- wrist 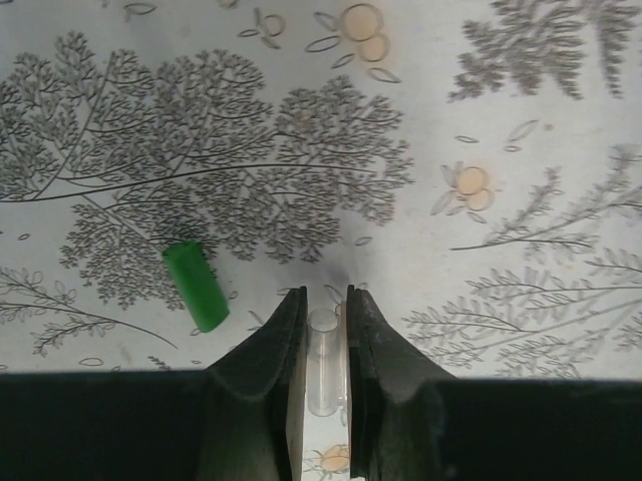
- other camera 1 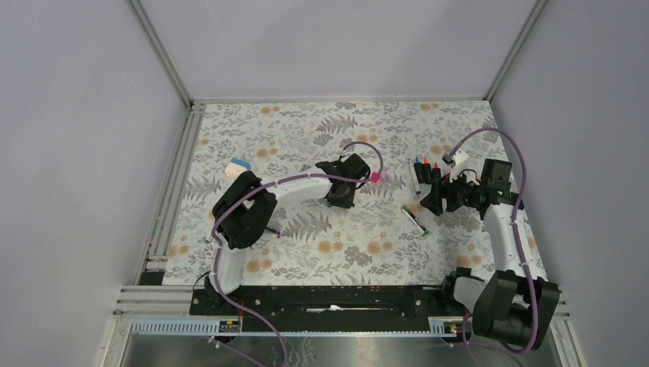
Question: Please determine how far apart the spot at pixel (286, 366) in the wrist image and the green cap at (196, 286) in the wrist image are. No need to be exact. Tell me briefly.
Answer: Close to 7 cm.

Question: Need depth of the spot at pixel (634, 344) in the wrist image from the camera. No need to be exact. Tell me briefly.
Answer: 17 cm from the camera.

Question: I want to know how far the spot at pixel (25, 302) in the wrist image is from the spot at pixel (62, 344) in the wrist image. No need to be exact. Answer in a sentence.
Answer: It comes to 2 cm.

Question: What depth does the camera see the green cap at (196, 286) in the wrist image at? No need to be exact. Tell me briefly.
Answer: About 15 cm from the camera.

